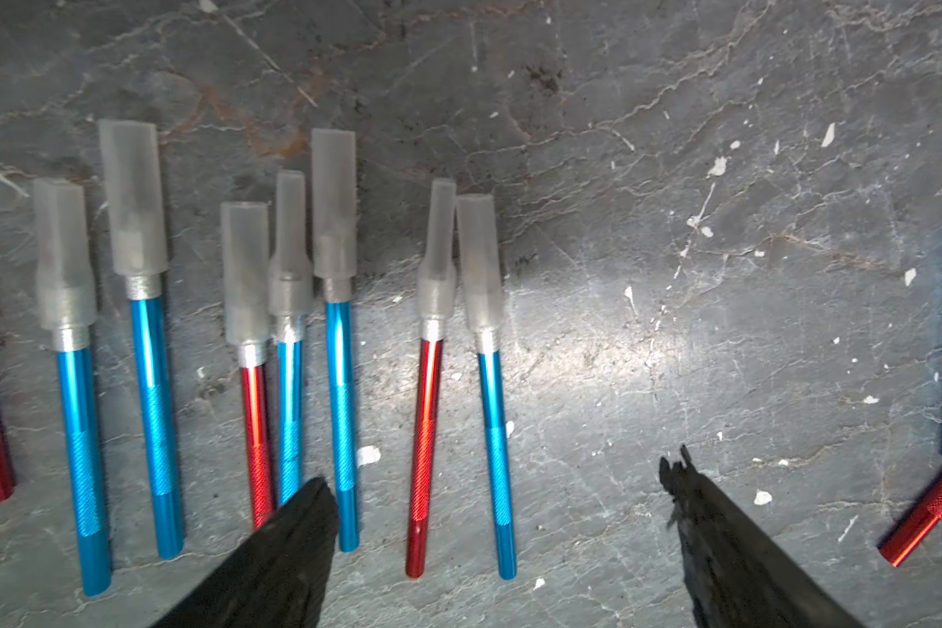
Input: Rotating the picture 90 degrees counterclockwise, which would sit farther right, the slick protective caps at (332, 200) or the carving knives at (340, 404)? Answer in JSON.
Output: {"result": "the carving knives"}
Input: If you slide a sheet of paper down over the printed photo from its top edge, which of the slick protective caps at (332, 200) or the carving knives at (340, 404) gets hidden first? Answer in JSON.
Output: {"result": "the slick protective caps"}
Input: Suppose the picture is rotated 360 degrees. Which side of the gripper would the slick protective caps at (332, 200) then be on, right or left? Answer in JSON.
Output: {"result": "left"}
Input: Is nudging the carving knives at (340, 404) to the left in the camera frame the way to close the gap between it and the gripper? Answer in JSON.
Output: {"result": "no"}
